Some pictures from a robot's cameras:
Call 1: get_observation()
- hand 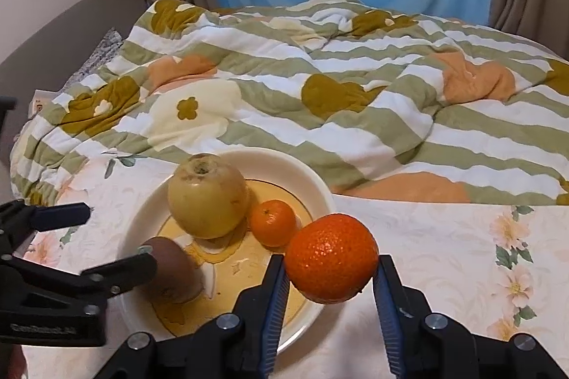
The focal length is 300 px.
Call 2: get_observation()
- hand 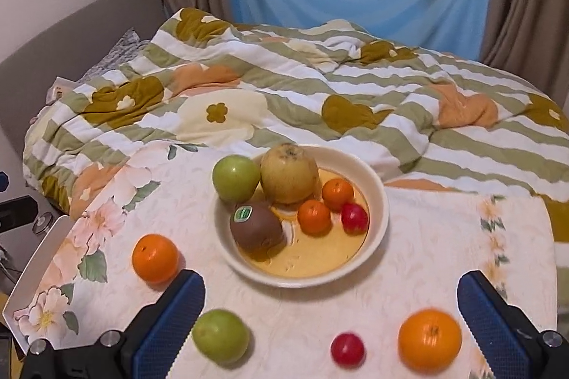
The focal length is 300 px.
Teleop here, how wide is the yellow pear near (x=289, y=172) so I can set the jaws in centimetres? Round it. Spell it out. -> Seven centimetres
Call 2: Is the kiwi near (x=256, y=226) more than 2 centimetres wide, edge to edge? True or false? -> True
